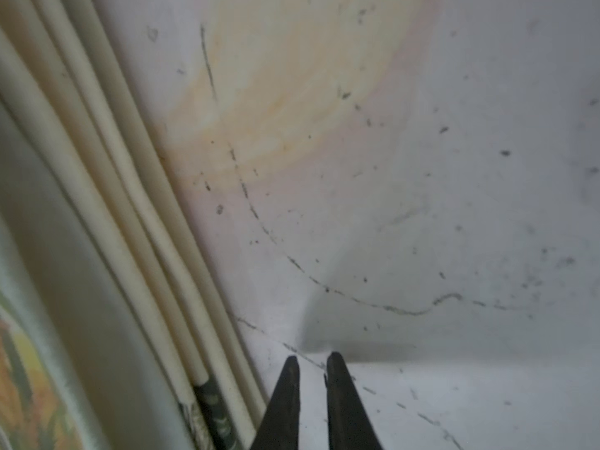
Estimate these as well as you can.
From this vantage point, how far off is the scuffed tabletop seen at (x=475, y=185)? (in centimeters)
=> 7.2 cm
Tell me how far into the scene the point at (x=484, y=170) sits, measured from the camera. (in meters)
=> 0.070 m
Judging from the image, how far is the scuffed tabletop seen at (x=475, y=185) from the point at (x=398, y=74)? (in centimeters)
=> 3.4 cm
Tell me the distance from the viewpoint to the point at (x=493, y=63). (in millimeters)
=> 62 mm
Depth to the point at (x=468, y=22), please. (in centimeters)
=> 6.1 cm
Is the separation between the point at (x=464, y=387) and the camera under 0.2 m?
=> Yes
